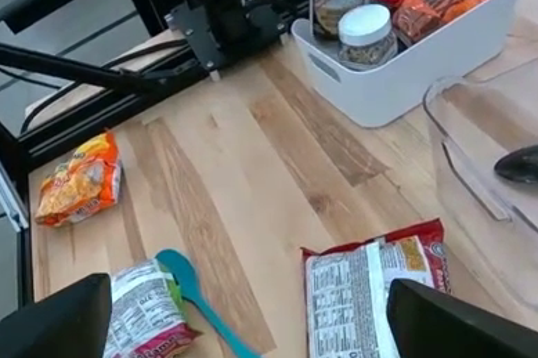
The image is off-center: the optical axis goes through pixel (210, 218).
> Compute the offset of the jar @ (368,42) from the fingertips (where they meet when closed) in the camera frame, x right, y up, z backward, in m.
(0.132, 0.180, -0.297)
